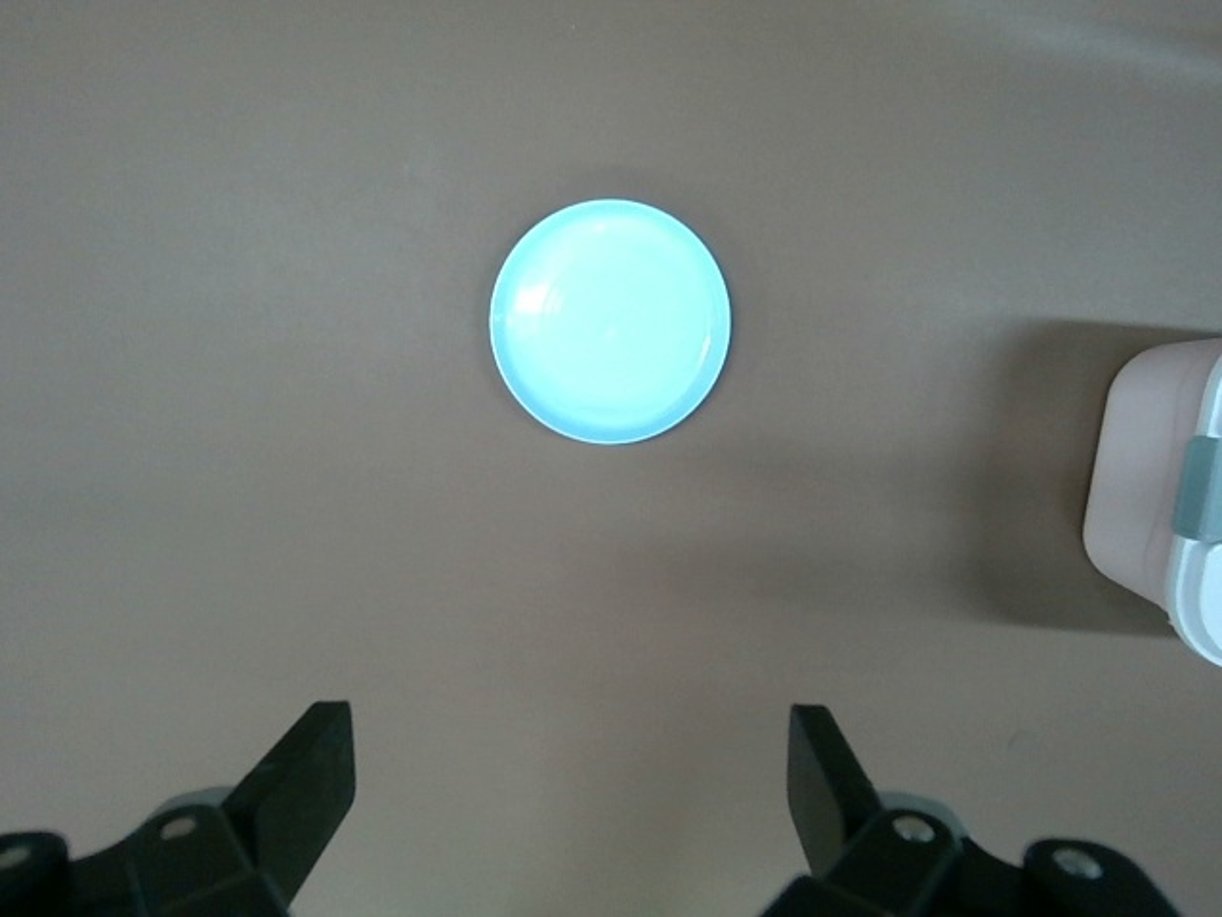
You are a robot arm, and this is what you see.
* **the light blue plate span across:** 18 centimetres
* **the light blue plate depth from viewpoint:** 58 centimetres
